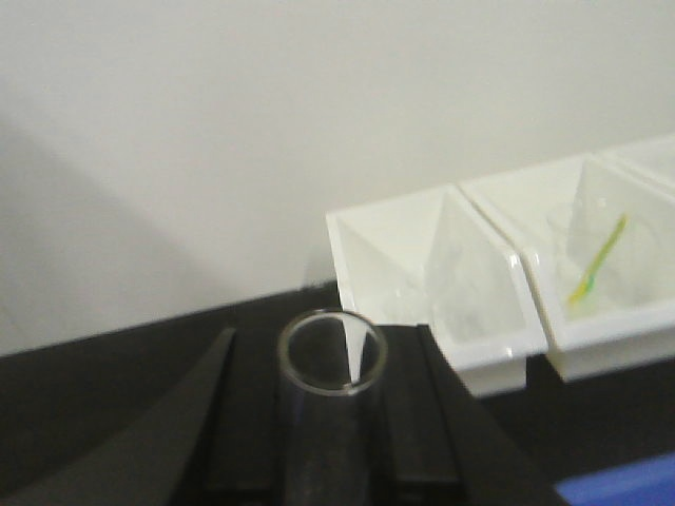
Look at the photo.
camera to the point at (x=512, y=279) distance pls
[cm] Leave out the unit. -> 43.0
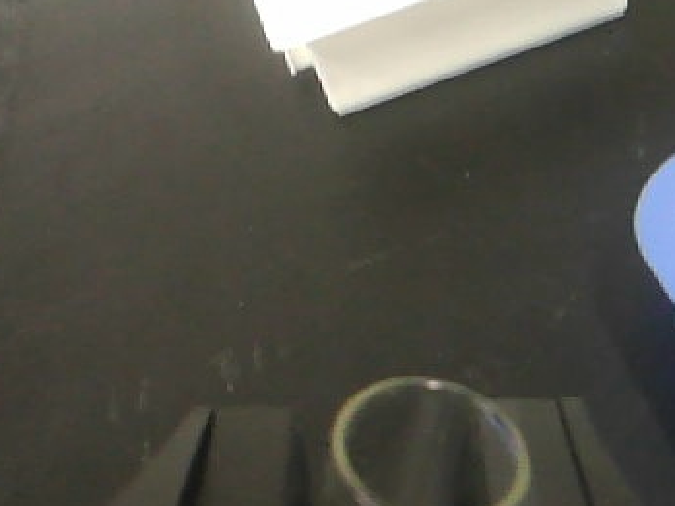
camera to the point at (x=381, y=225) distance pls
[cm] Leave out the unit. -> 35.1
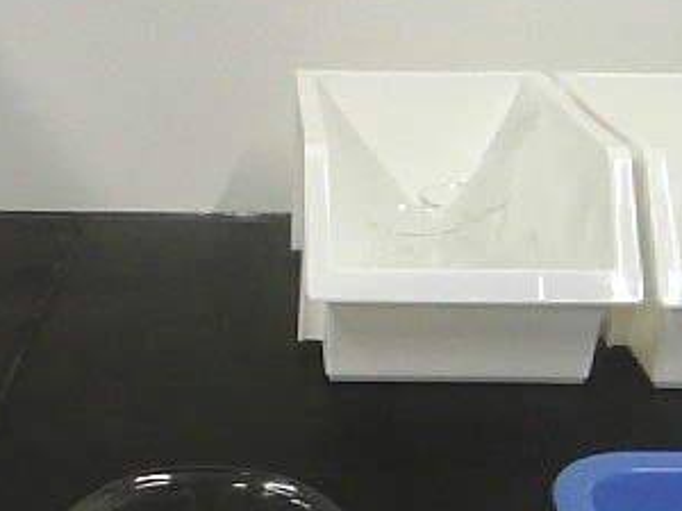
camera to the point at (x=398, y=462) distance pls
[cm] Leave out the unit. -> 48.1
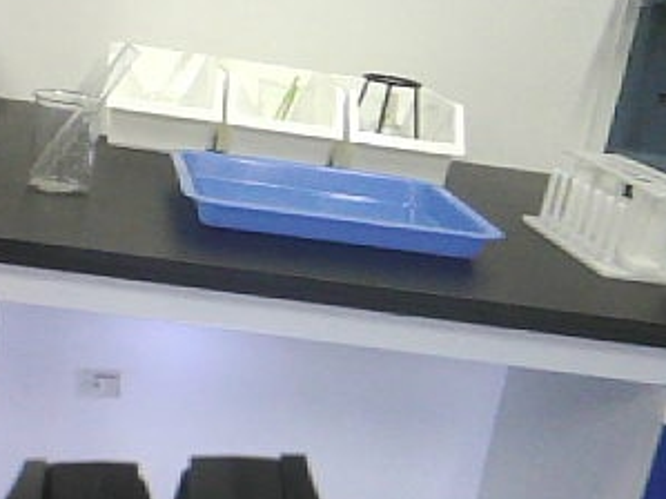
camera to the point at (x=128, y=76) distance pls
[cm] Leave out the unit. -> 152.7
